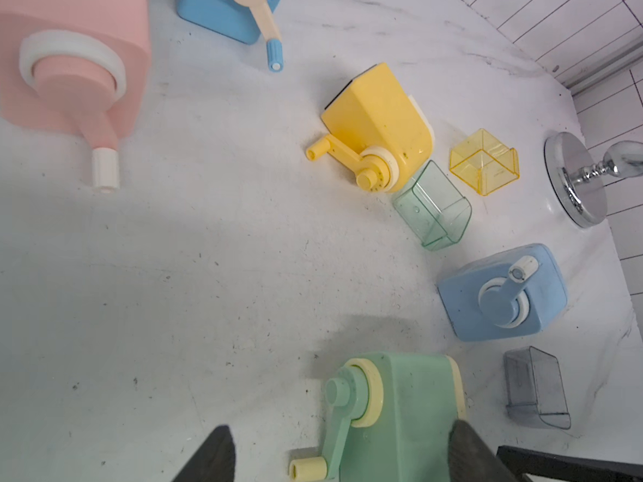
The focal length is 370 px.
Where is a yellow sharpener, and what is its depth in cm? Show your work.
Position in the image: (379, 140)
Edge pixels: (334, 99), (414, 172)
Apparent size = sqrt((414 - 334)^2 + (172 - 99)^2) = 108 px
Real size ≈ 8.1 cm
Distance = focal length * real size / apparent size = 370 * 8.1 / 108 = 27.8 cm
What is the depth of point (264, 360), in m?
0.216
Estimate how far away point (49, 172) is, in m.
0.178
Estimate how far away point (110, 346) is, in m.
0.173
